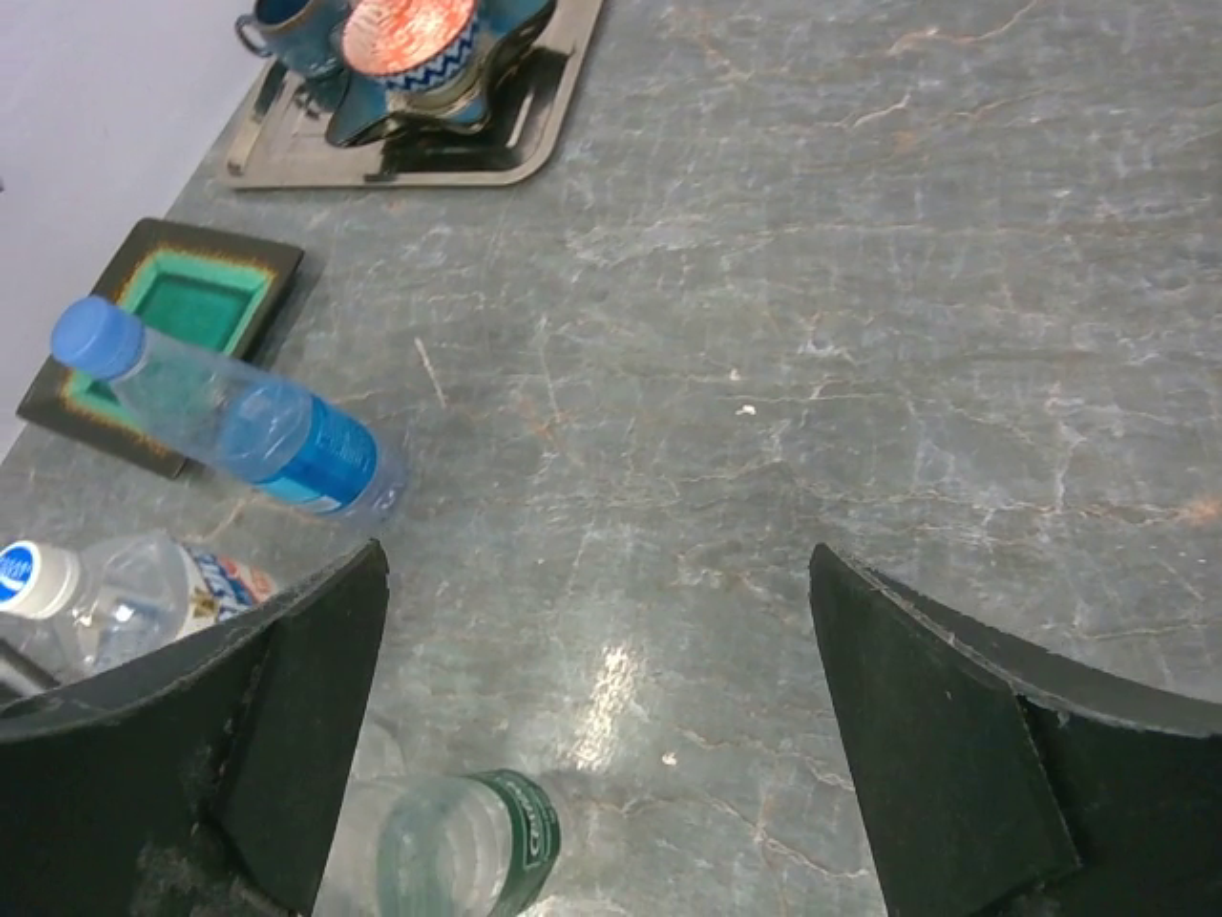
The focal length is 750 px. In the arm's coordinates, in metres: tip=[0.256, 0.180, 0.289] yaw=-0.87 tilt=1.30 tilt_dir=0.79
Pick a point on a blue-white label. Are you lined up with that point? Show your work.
Blue-white label: pixel (333, 467)
Going straight down, the gripper lands at: (765, 706)
Gap right in the picture ~ -0.225 m
Gap up in the picture ~ 0.132 m
Picture right, in the arm's axes = (cos(yaw), sin(yaw)) = (cos(-0.87), sin(-0.87)) = (0.645, -0.764)
Picture up, in the arm's axes = (-sin(yaw), cos(yaw)) = (0.764, 0.645)
Move = gap right * picture right + gap up * picture up = -0.225 * (0.645, -0.764) + 0.132 * (0.764, 0.645) = (-0.044, 0.257) m
Target = tip + move = (0.256, 0.180) + (-0.044, 0.257) = (0.212, 0.437) m
Distance to move = sqrt((-0.044)**2 + 0.257**2) = 0.261 m
Lined up (within 0.02 m)? 0.261 >= 0.02, so no
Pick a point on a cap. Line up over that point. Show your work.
Cap: pixel (96, 339)
Going straight down, the gripper lands at: (765, 706)
Gap right in the picture ~ -0.240 m
Gap up in the picture ~ 0.134 m
Picture right, in the arm's axes = (cos(yaw), sin(yaw)) = (cos(-0.87), sin(-0.87)) = (0.645, -0.764)
Picture up, in the arm's axes = (-sin(yaw), cos(yaw)) = (0.764, 0.645)
Move = gap right * picture right + gap up * picture up = -0.240 * (0.645, -0.764) + 0.134 * (0.764, 0.645) = (-0.052, 0.270) m
Target = tip + move = (0.256, 0.180) + (-0.052, 0.270) = (0.204, 0.450) m
Distance to move = sqrt((-0.052)**2 + 0.270**2) = 0.275 m
Lined up before moving (within 0.02 m)? 0.275 >= 0.02, so no
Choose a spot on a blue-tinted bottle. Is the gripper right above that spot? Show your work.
Blue-tinted bottle: pixel (231, 415)
Going straight down, the gripper lands at: (765, 706)
Gap right in the picture ~ -0.234 m
Gap up in the picture ~ 0.133 m
Picture right, in the arm's axes = (cos(yaw), sin(yaw)) = (cos(-0.87), sin(-0.87)) = (0.645, -0.764)
Picture up, in the arm's axes = (-sin(yaw), cos(yaw)) = (0.764, 0.645)
Move = gap right * picture right + gap up * picture up = -0.234 * (0.645, -0.764) + 0.133 * (0.764, 0.645) = (-0.049, 0.265) m
Target = tip + move = (0.256, 0.180) + (-0.049, 0.265) = (0.207, 0.445) m
Distance to move = sqrt((-0.049)**2 + 0.265**2) = 0.269 m
Lined up (within 0.02 m)? 0.269 >= 0.02, so no
